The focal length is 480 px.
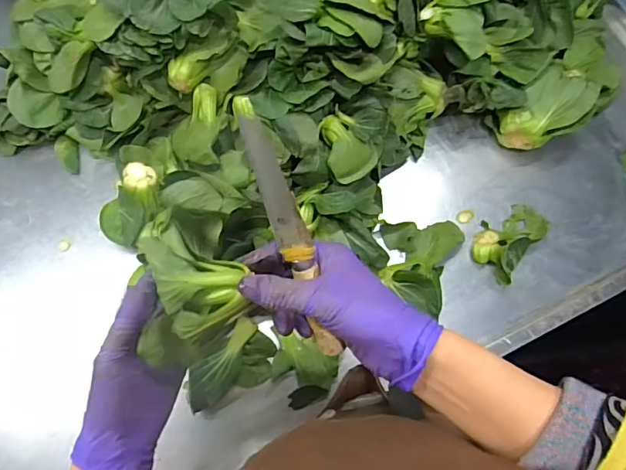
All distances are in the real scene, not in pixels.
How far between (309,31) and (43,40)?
12.91 inches

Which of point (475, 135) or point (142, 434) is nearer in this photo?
point (142, 434)

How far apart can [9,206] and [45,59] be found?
196 mm

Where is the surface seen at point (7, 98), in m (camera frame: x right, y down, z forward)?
(-0.382, -0.170, 0.583)

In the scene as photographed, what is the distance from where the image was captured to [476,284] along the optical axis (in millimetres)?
620

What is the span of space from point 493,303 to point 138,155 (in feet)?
1.570

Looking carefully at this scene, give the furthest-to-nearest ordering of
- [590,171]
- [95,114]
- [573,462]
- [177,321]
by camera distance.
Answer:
[590,171]
[95,114]
[177,321]
[573,462]

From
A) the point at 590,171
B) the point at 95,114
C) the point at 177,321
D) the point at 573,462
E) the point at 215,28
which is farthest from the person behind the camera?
the point at 590,171

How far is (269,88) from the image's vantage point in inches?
21.72

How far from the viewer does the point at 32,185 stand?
0.629 meters

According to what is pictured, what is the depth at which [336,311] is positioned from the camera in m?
0.333

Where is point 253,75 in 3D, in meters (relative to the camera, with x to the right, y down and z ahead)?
(-0.068, -0.183, 0.547)

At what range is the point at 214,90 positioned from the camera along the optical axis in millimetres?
566

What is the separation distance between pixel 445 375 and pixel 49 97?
571 millimetres

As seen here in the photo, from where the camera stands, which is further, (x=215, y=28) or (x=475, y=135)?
(x=475, y=135)

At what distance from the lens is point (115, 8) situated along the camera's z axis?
0.518 m

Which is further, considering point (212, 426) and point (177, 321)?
point (212, 426)

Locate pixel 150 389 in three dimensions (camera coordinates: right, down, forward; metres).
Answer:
(-0.131, 0.125, 0.382)

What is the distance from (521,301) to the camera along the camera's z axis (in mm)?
613

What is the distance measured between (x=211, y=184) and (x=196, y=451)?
30.1cm

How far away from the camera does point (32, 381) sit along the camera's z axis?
0.550m

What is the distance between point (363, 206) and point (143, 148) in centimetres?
28.0

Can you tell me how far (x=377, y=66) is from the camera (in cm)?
56.2
